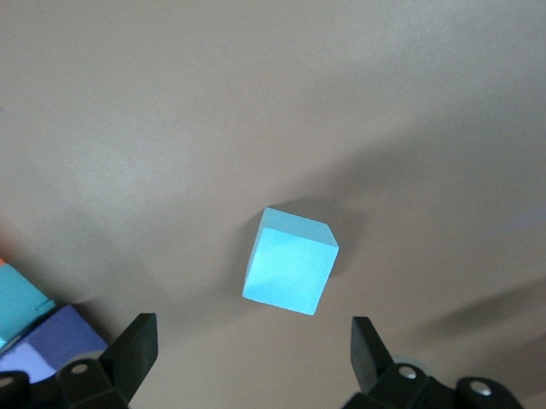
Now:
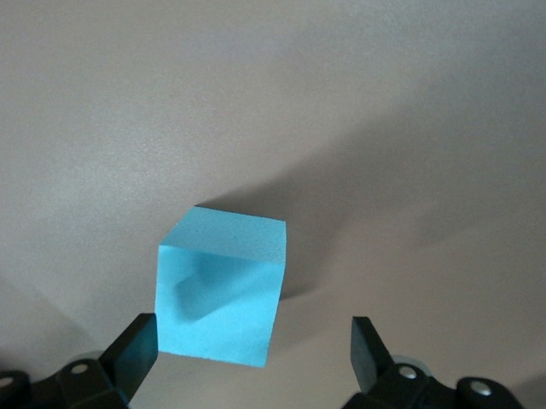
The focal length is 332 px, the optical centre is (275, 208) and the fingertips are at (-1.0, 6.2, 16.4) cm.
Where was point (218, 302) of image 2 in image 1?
[291, 268]
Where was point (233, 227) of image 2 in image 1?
[299, 223]
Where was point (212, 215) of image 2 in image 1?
[282, 214]
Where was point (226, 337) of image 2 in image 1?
[292, 291]
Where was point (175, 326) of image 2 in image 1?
[260, 281]
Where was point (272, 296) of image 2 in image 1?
[327, 267]
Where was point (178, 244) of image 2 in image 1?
[273, 229]
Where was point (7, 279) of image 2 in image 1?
[115, 244]
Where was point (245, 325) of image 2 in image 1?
[306, 284]
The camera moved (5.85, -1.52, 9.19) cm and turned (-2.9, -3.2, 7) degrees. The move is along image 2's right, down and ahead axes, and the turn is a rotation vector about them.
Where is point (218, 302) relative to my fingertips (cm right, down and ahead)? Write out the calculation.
In image 1: (291, 268)
Lens distortion: small
Corrected for the turn = (291, 268) rotated by (2.9, 3.2, -7) degrees = (316, 248)
Parallax in x = 316 − 218 = 98 px
Pixels from centre = 316 − 275 = 41 px
Depth = (focal length × move right − pixels from centre × move ahead) / parallax = (332 × 5.85 − 41 × 9.19) / 98 = (1942.2 − 376.79) / 98 = 1565.41 / 98 = 16.0 cm
Right of the camera = (x − centre x) × depth / focal length = (218 − 275) × 16.0 / 332 = -2.7 cm
Down from the camera = (y − centre y) × depth / focal length = (302 − 208) × 16.0 / 332 = 4.5 cm
Offset = (right, down, depth) − fingertips = (-2.7, 4.5, 16.0) − (-1.0, 6.2, 16.4) = (-1.7, -1.7, -0.4) cm
Between the fingers? maybe
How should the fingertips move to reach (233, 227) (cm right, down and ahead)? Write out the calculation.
In image 1: (299, 223)
Lens distortion: small
Corrected for the turn = (299, 223) rotated by (2.9, 3.2, -7) degrees = (318, 202)
Parallax in x = 318 − 233 = 85 px
Pixels from centre = 318 − 275 = 43 px
Depth = (focal length × move right − pixels from centre × move ahead) / parallax = (332 × 5.85 − 43 × 9.19) / 85 = (1942.2 − 395.17) / 85 = 1547.03 / 85 = 18.2 cm
Right of the camera = (x − centre x) × depth / focal length = (233 − 275) × 18.2 / 332 = -2.3 cm
Down from the camera = (y − centre y) × depth / focal length = (227 − 208) × 18.2 / 332 = 1.0 cm
Offset = (right, down, depth) − fingertips = (-2.3, 1.0, 18.2) − (-1.0, 6.2, 16.4) = (-1.3, -5.2, 1.8) cm
Between the fingers? no
